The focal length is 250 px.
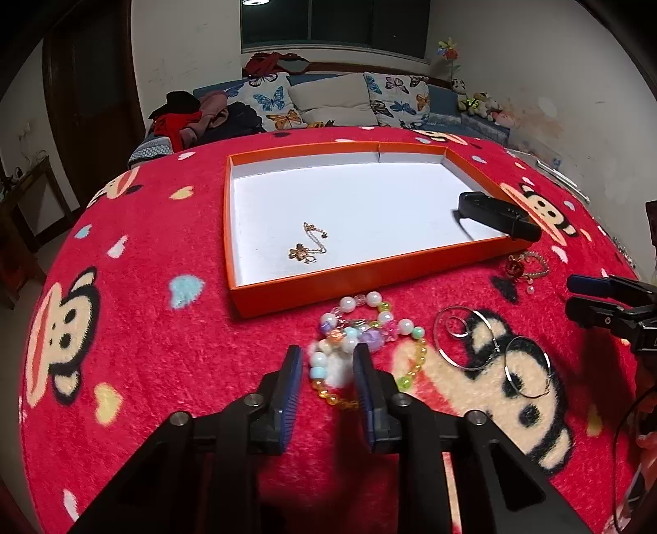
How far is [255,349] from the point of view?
139 mm

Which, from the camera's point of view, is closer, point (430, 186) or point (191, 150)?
point (430, 186)

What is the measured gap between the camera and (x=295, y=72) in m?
1.305

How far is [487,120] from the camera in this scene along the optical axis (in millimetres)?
1491

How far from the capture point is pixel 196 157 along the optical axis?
1.053 feet

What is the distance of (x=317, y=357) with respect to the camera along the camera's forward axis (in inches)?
5.15

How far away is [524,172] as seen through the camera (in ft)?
1.261

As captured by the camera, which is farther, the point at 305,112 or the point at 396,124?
the point at 396,124

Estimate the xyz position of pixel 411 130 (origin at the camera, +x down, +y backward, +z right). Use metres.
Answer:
(-0.325, -0.436, 0.173)

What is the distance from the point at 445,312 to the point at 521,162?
0.590 meters

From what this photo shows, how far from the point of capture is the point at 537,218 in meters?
0.270

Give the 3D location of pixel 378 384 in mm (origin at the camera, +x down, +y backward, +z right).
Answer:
(36, -86, 18)

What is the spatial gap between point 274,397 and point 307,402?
47 mm

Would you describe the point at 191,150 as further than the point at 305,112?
No

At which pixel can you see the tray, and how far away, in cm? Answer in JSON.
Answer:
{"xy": [312, 284], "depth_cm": 14.1}

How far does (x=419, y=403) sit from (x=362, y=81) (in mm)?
1974

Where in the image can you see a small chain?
(307, 253)

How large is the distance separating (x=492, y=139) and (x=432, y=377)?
223.7 centimetres

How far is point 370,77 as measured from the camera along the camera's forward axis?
1.343 meters
